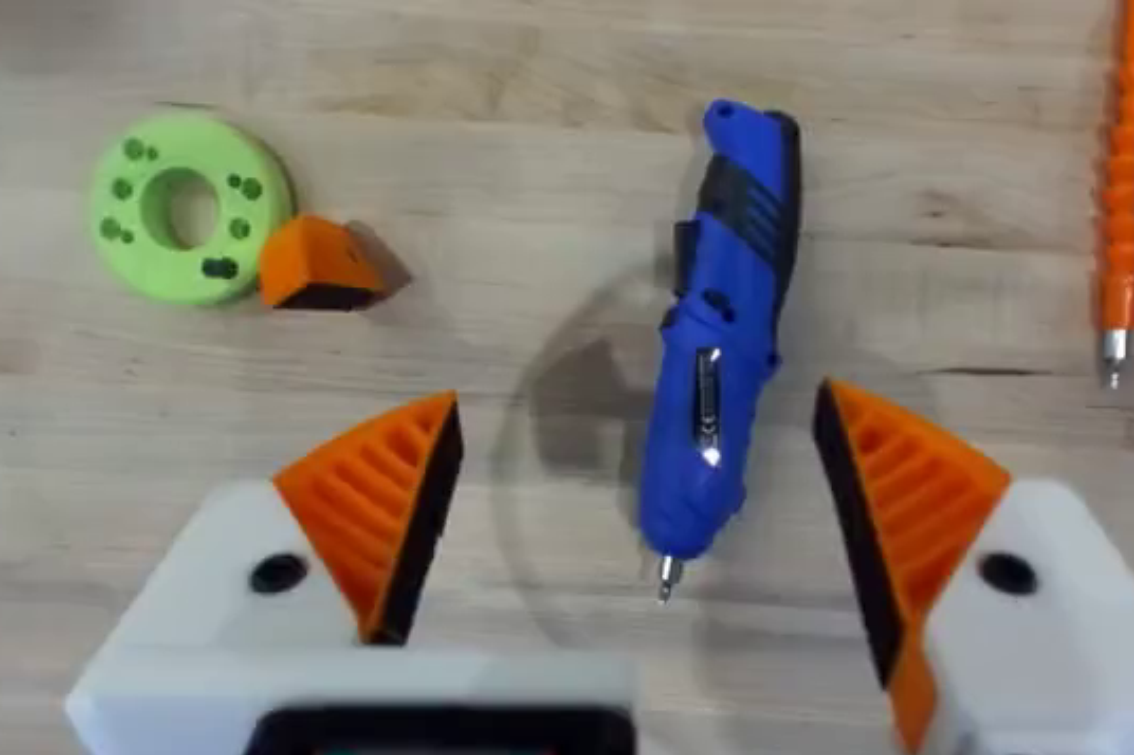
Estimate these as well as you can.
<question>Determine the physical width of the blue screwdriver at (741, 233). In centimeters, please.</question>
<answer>Approx. 5.2 cm</answer>
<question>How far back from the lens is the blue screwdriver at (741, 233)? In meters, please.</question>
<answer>Approx. 0.338 m</answer>
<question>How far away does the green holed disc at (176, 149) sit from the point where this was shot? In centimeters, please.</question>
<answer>Approx. 35.6 cm</answer>
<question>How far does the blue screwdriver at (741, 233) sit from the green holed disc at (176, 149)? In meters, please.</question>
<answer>Approx. 0.261 m</answer>
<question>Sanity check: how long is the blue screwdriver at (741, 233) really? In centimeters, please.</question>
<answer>Approx. 20.1 cm</answer>
